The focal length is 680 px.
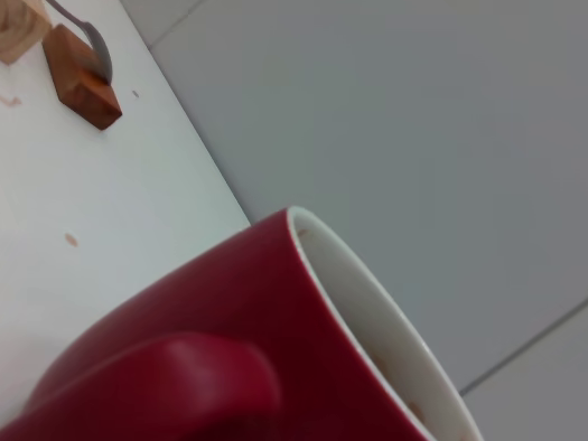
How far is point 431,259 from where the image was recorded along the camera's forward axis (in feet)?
1.55

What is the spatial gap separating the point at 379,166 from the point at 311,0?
0.17 m

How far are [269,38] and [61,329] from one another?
414mm

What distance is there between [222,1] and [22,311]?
0.47 m

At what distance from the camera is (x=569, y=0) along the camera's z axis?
0.47m

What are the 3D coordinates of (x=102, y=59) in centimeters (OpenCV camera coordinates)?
(-10.7, -9.0, 38.5)

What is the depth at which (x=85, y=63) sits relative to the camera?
376 millimetres

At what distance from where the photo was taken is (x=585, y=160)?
44.0 cm

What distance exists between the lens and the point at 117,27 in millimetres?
594

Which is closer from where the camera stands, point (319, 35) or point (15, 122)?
point (15, 122)

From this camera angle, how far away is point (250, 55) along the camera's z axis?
0.59m

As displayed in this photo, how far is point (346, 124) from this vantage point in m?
0.53

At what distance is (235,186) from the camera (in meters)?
0.56

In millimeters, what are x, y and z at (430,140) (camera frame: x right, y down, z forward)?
(100, -59, 493)

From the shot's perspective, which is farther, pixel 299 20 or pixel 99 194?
pixel 299 20

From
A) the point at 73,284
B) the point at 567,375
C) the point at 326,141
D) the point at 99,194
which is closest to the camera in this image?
the point at 73,284

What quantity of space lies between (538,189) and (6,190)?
0.33 m

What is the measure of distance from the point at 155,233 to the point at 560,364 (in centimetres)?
25.8

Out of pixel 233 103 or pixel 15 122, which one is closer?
pixel 15 122

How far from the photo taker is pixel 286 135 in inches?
21.73

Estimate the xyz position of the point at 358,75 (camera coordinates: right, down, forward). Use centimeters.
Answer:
(5.1, -11.5, 53.4)

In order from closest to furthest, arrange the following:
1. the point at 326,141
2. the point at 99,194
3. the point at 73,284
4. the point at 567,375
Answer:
the point at 73,284 < the point at 99,194 < the point at 567,375 < the point at 326,141

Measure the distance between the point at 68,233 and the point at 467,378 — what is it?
283 mm
